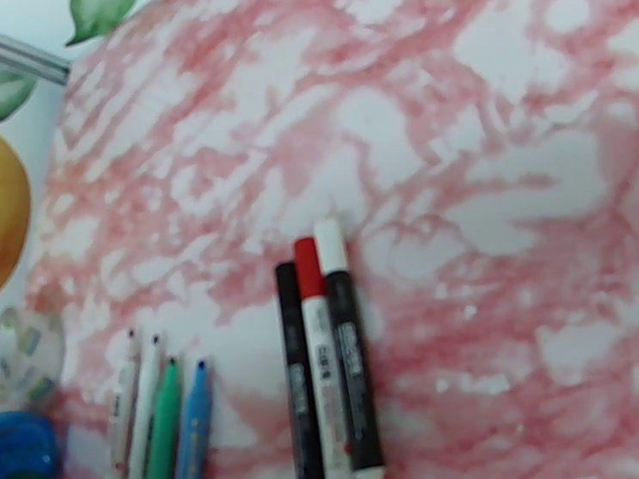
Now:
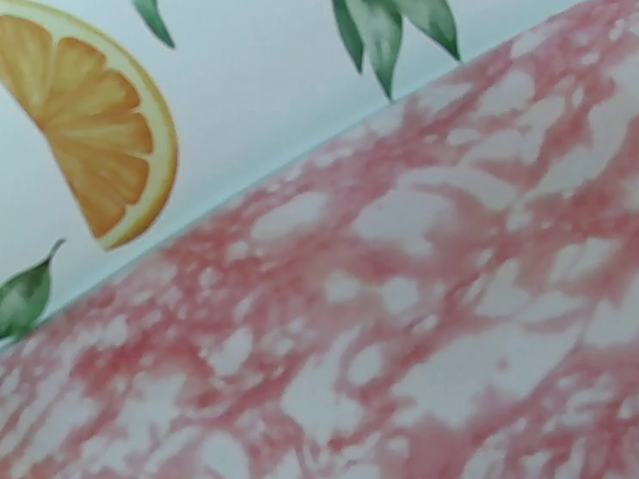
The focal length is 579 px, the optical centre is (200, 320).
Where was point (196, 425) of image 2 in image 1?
[331, 82]
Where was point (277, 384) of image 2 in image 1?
[446, 30]
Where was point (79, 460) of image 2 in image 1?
[170, 145]
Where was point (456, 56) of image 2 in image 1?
out of view
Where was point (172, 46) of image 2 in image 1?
out of view
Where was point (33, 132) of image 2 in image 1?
out of view
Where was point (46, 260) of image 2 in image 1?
out of view
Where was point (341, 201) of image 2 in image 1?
out of view
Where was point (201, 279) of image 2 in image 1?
out of view
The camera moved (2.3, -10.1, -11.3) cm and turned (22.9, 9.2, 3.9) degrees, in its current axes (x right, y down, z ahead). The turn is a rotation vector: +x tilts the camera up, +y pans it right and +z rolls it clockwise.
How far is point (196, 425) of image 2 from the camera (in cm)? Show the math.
Match in image 1: (331, 82)
Lens distortion: too large to triangulate
Estimated depth ≈ 49.5 cm
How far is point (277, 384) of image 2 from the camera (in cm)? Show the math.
Match in image 1: (446, 30)
Lens distortion: too large to triangulate
Estimated depth ≈ 44.9 cm
